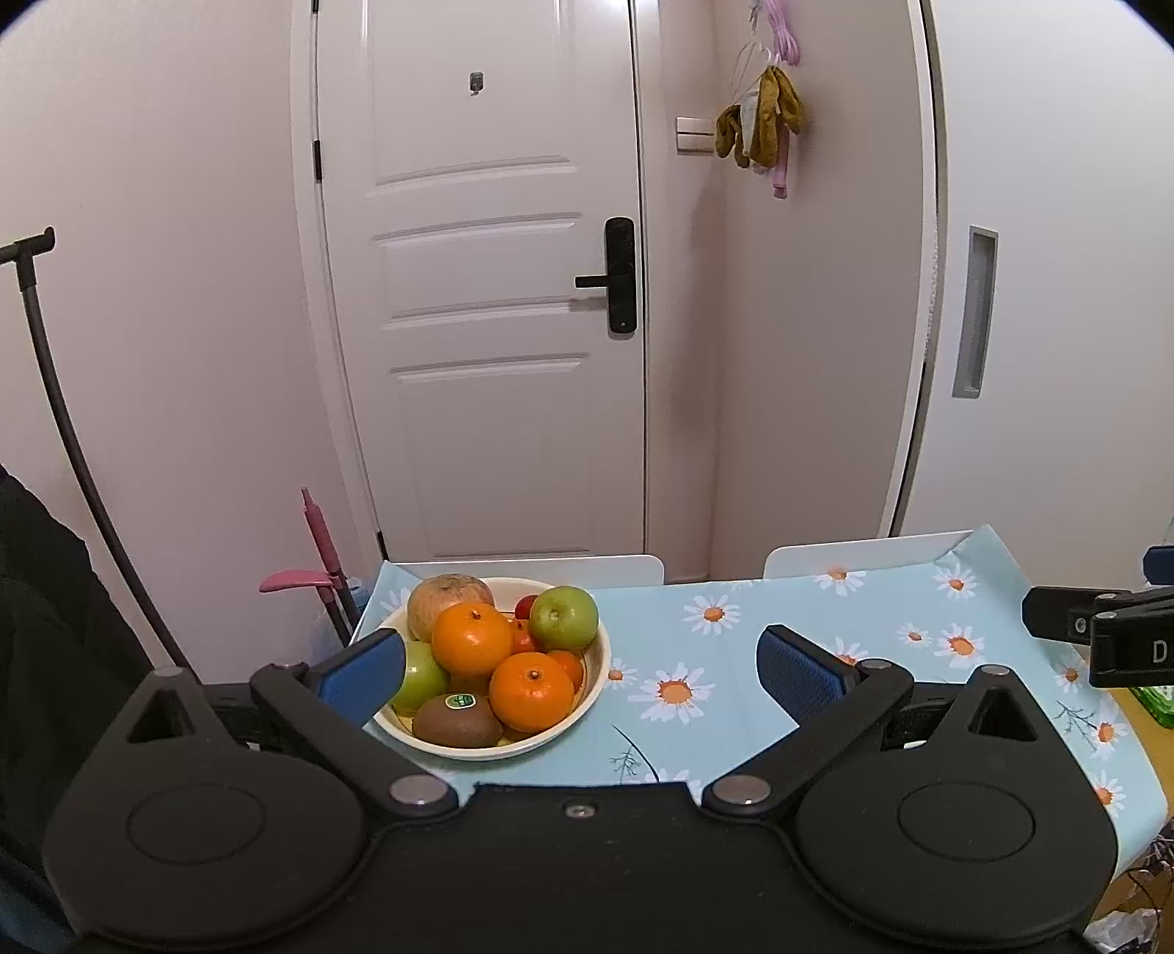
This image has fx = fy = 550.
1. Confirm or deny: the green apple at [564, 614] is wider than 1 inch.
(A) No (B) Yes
(B) Yes
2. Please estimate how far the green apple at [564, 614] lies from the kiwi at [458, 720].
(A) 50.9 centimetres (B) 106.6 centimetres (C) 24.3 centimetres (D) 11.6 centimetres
(D) 11.6 centimetres
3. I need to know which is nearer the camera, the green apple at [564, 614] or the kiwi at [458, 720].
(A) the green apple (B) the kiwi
(B) the kiwi
